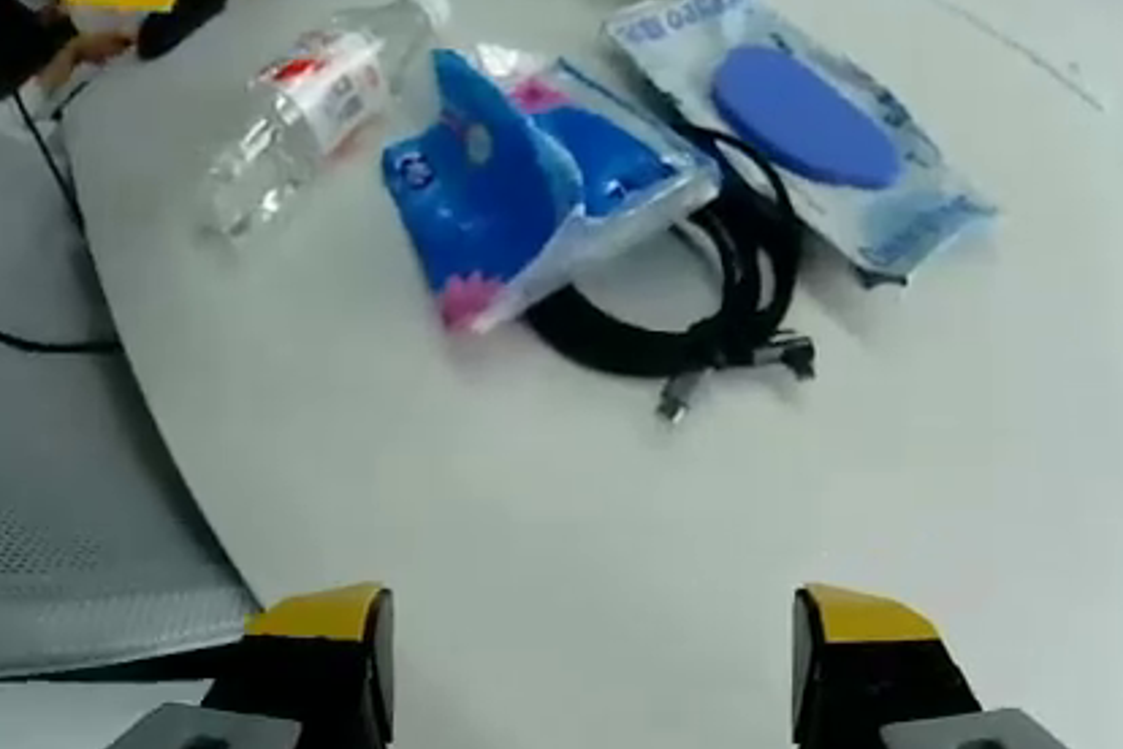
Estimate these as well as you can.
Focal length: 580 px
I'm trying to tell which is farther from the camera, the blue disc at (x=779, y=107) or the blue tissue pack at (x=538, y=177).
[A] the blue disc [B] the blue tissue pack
[A] the blue disc
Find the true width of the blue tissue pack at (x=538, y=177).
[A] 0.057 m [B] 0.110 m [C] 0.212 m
[B] 0.110 m
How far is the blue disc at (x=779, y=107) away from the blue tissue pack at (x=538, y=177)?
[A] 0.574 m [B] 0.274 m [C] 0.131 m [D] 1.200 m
[C] 0.131 m
